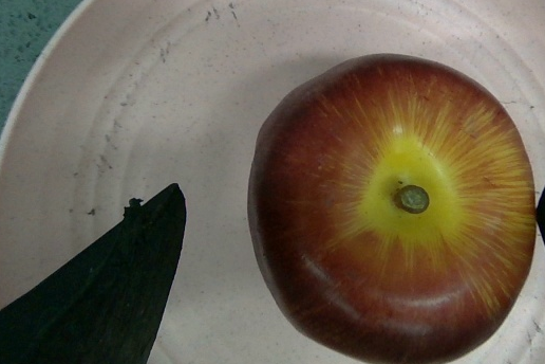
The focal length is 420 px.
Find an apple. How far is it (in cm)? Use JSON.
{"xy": [392, 211], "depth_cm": 9.3}
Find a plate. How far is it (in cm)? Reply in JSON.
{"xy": [152, 90], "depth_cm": 15.9}
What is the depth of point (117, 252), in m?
0.075
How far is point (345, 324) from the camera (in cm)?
8.9
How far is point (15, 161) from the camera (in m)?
0.134
